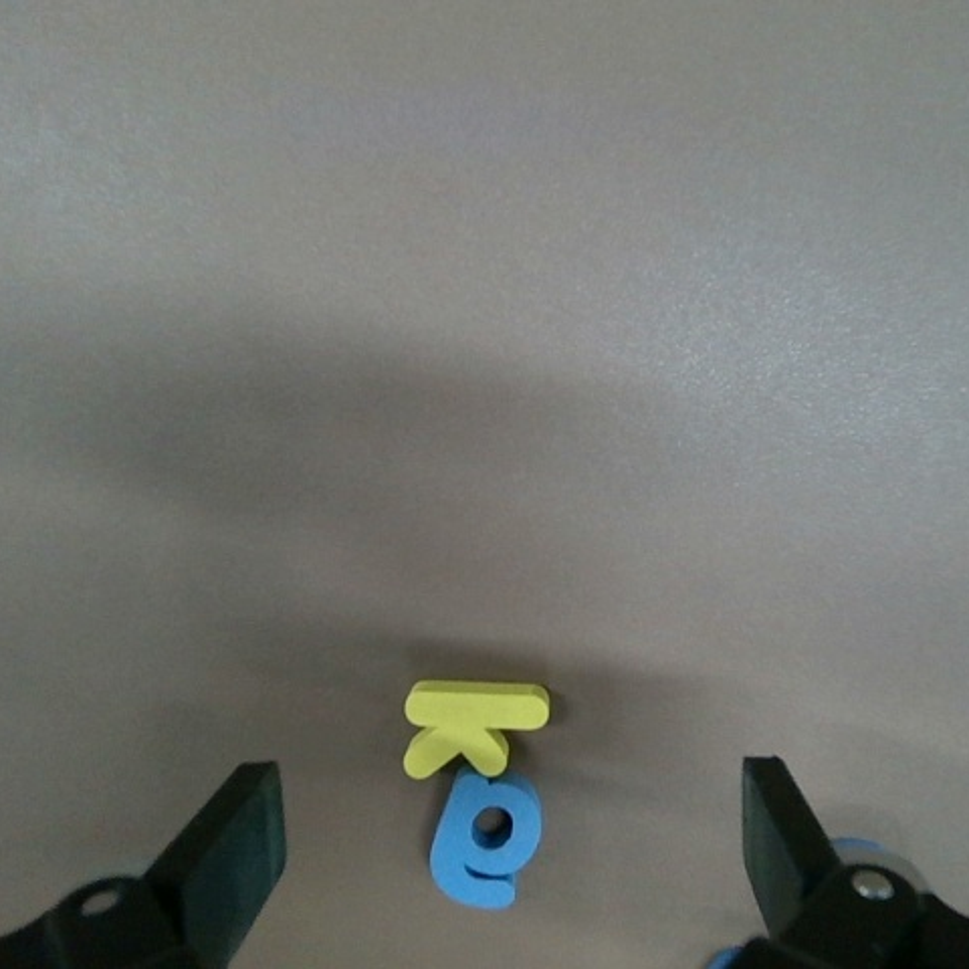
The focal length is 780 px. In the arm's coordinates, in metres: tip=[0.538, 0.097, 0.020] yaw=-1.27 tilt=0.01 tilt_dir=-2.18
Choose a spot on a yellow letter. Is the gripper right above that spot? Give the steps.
Yellow letter: at (473, 723)
Going straight down, the gripper lands at: (518, 732)
Gap right in the image: about -0.011 m
Gap up in the image: about 0.002 m
Image right, in the arm's axes = (cos(yaw), sin(yaw)) = (cos(-1.27), sin(-1.27)) = (0.296, -0.955)
Image up, in the arm's axes = (-sin(yaw), cos(yaw)) = (0.955, 0.296)
Move = gap right * image right + gap up * image up = -0.011 * (0.296, -0.955) + 0.002 * (0.955, 0.296) = (-0.001, 0.011) m
Target = tip + move = (0.538, 0.097) + (-0.001, 0.011) = (0.537, 0.108) m
Length of the move = sqrt((-0.001)^2 + 0.011^2) = 0.011 m
Lined up (within 0.02 m)? 0.011 < 0.02, so yes
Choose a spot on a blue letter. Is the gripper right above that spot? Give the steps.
Blue letter: at (487, 850)
Going straight down, the gripper lands at: (518, 732)
Gap right in the image: about -0.008 m
Gap up in the image: about -0.030 m
Image right, in the arm's axes = (cos(yaw), sin(yaw)) = (cos(-1.27), sin(-1.27)) = (0.296, -0.955)
Image up, in the arm's axes = (-sin(yaw), cos(yaw)) = (0.955, 0.296)
Move = gap right * image right + gap up * image up = -0.008 * (0.296, -0.955) + (-0.030) * (0.955, 0.296) = (-0.031, -0.001) m
Target = tip + move = (0.538, 0.097) + (-0.031, -0.001) = (0.507, 0.096) m
Length of the move = sqrt((-0.031)^2 + (-0.001)^2) = 0.031 m
Lined up (within 0.02 m)? 0.031 >= 0.02, so no
